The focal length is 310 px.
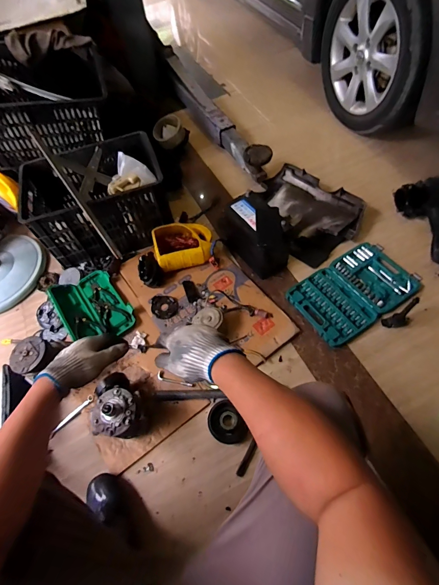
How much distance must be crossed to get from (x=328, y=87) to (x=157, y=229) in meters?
1.270

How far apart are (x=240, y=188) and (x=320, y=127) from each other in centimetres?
68.5

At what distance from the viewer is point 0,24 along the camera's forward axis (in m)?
1.384

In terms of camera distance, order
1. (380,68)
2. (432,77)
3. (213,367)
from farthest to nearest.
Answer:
(380,68) → (432,77) → (213,367)

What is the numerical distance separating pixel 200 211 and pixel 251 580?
47.65 inches

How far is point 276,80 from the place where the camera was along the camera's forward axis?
7.376 ft

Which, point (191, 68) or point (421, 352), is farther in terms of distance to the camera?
point (191, 68)

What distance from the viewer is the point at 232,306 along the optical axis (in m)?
1.074

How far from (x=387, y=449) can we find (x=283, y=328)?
44.7cm

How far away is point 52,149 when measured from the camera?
4.155ft

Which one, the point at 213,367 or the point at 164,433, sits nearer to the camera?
the point at 213,367

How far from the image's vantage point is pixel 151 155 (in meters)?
1.211

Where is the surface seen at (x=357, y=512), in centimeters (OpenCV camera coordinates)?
(14.0, 22.5, 31.9)

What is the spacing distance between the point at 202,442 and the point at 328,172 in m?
1.269

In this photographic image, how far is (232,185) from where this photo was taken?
1.447m

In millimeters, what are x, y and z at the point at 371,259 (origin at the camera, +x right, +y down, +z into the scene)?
(554, -122, 1138)

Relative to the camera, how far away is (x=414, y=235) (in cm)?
121.0

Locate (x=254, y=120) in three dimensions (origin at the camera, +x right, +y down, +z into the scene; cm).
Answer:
(19.9, -97.8, 177.6)

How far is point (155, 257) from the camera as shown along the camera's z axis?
1.130m

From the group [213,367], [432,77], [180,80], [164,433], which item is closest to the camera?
[213,367]

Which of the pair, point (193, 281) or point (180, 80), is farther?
point (180, 80)

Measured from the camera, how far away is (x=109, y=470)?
33.38 inches

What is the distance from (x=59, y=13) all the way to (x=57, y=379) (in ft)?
5.571
